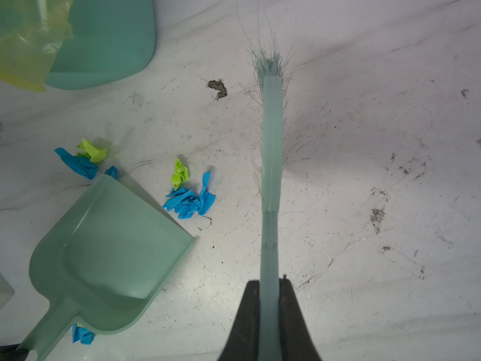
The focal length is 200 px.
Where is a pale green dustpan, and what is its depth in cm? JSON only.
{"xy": [112, 256], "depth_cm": 26.8}
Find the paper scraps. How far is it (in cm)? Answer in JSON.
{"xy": [189, 200], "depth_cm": 26.1}
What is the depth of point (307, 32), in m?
0.269
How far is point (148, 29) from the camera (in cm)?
27.6
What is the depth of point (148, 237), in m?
0.269
